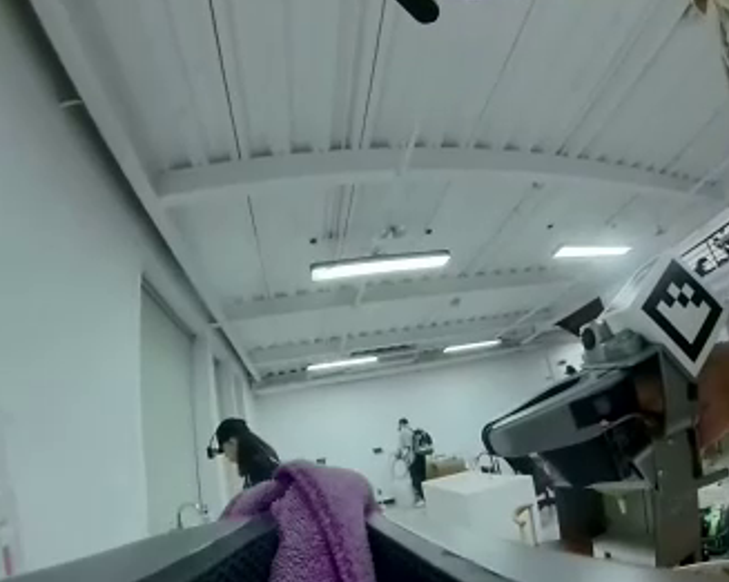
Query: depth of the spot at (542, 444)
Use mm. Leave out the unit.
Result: 189
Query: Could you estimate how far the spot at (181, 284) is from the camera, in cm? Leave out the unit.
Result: 241.3
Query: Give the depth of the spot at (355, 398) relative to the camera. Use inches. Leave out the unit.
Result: 161.2
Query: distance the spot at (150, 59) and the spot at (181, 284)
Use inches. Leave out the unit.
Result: 65.1
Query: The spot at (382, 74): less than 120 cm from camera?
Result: No
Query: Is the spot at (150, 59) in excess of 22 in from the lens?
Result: Yes
